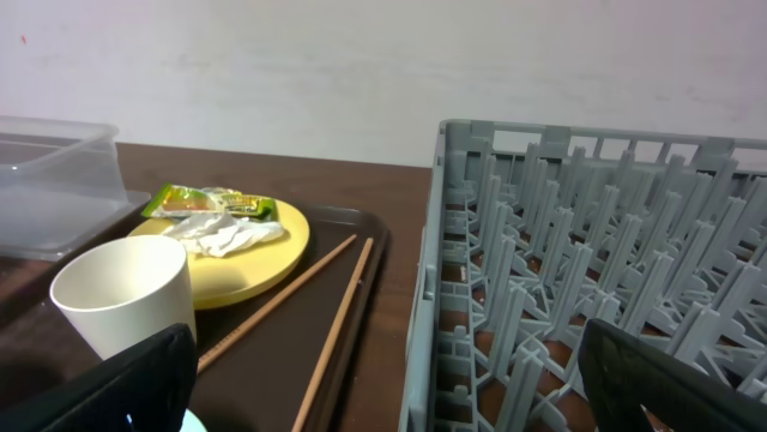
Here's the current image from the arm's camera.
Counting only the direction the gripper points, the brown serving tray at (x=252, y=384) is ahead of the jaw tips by 12.5 cm.
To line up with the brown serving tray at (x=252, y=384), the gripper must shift left.
